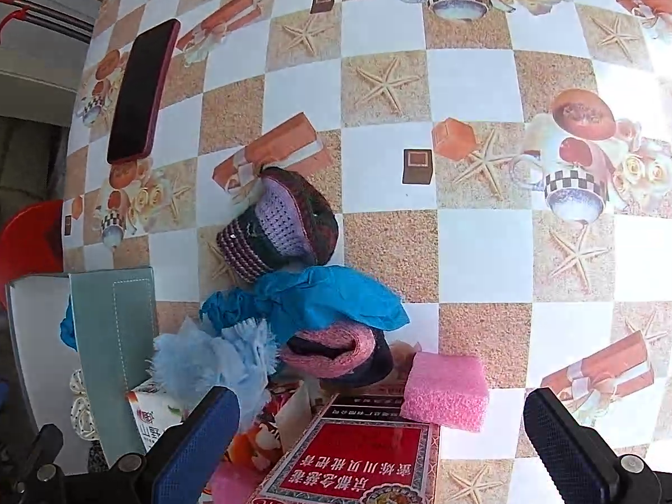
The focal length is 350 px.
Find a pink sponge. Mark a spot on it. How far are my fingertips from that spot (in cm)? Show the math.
Where the fingertips would meet: at (383, 385), depth ≈ 12.9 cm
Pink sponge: at (447, 392), depth ≈ 17.3 cm
Forward = object depth - fingertip depth = 17.3 - 12.9 = 4.4 cm
Right of the fingertips ≈ 3.4 cm
Down from the fingertips ≈ 1.7 cm
Distance = √(forward² + right² + down²) = √(4.4² + 3.4² + 1.7²) = 5.8 cm
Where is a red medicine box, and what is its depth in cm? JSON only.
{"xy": [355, 502], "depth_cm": 12.0}
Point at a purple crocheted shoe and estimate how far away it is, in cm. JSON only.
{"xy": [282, 230], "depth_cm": 20.4}
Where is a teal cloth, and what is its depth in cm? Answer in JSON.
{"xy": [321, 300], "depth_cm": 18.4}
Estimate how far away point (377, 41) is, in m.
0.21
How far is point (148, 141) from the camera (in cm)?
25.4
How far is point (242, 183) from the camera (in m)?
0.25
